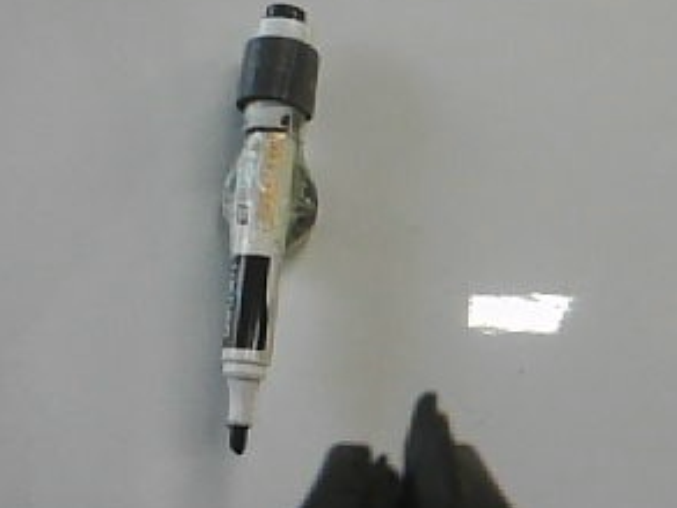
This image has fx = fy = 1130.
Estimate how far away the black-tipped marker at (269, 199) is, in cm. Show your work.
Actual size ≈ 11.3 cm
Edge pixels: (267, 368), (273, 6)
Size in pixels = √((273 - 267)² + (368 - 6)²) = 362 px
Depth = focal length · actual size / size in pixels = 1130 · 11.3 / 362 = 35.3 cm
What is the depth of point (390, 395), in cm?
36.1
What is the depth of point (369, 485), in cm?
11.5
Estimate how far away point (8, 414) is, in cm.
35.8
